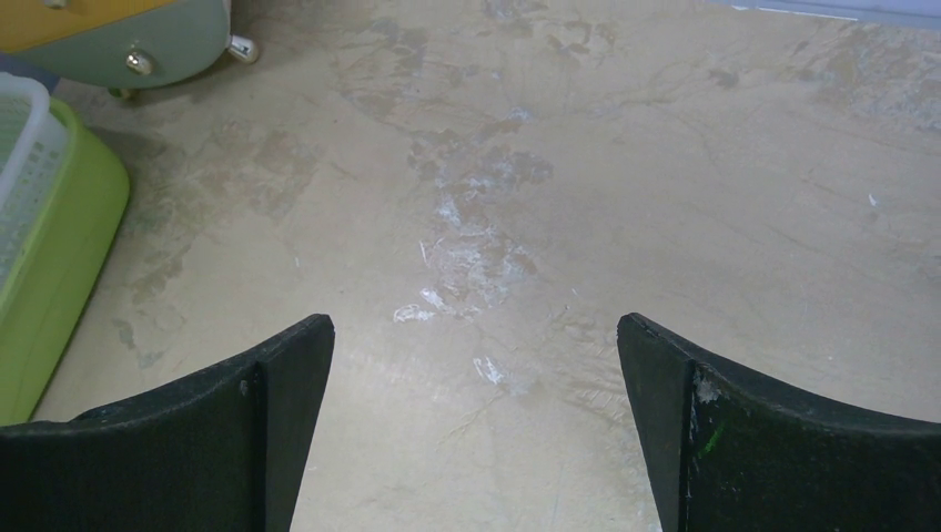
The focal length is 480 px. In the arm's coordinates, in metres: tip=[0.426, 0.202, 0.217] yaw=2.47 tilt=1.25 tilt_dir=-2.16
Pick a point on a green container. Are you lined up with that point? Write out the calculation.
Green container: pixel (53, 274)
Going straight down, the gripper lands at: (546, 390)
Gap right in the image ≈ -0.412 m
Gap up in the image ≈ 0.102 m
Image right, in the arm's axes = (cos(yaw), sin(yaw)) = (cos(2.47), sin(2.47)) = (-0.783, 0.622)
Image up, in the arm's axes = (-sin(yaw), cos(yaw)) = (-0.622, -0.783)
Move = gap right × image right + gap up × image up = -0.412 × (-0.783, 0.622) + 0.102 × (-0.622, -0.783) = (0.259, -0.336) m
New position = tip + move = (0.426, 0.202) + (0.259, -0.336) = (0.685, -0.134) m
Length of the move = √(0.259² + (-0.336)²) = 0.424 m
Lined up (within 0.02 m)? 0.424 ≥ 0.02, so no
